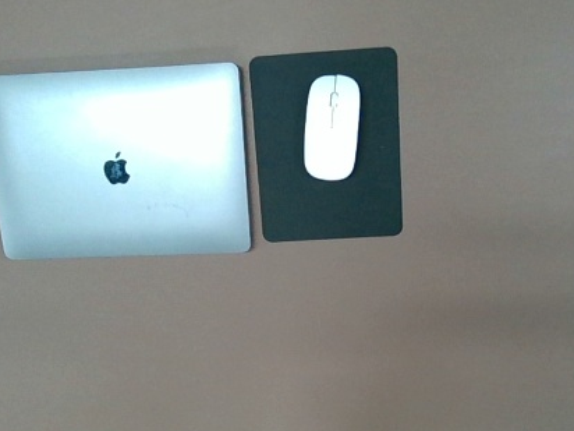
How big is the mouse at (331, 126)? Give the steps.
Real size ~ 11.4 cm
Edges: (328, 180), (335, 75)
Size in pixels = sqrt((335 - 328)**2 + (180 - 75)**2) = 105 px
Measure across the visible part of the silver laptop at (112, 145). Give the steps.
Real size ~ 21.2 cm
Edges: (108, 69), (118, 256)
Size in pixels = sqrt((118 - 108)**2 + (256 - 69)**2) = 187 px
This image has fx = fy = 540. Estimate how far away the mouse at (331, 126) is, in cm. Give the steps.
Distance from the camera = focal length * real size / size in pixels = 540 * 11.4 / 105 = 58.6 cm
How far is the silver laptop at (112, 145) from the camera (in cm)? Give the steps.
Distance from the camera = focal length * real size / size in pixels = 540 * 21.2 / 187 = 61.2 cm
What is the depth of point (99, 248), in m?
0.647
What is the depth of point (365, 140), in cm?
61.1
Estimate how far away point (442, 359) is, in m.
0.664
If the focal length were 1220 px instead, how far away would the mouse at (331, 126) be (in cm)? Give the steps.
Distance from the camera = focal length * real size / size in pixels = 1220 * 11.4 / 105 = 132.5 cm
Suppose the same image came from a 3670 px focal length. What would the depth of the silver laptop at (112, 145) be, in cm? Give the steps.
Distance from the camera = focal length * real size / size in pixels = 3670 * 21.2 / 187 = 416.1 cm
